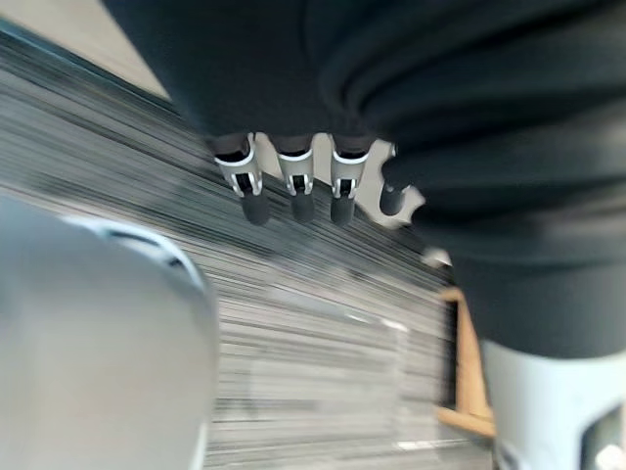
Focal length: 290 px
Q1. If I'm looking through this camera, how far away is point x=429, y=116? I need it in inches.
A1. ~2.5 in

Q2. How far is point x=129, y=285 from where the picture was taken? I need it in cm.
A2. ~14.7 cm

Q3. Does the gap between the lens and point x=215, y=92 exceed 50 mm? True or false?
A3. True

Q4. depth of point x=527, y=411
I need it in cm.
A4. ~8.7 cm

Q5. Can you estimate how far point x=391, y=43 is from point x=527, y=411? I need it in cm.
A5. ~10.3 cm

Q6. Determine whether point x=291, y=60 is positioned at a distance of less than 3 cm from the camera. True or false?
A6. False

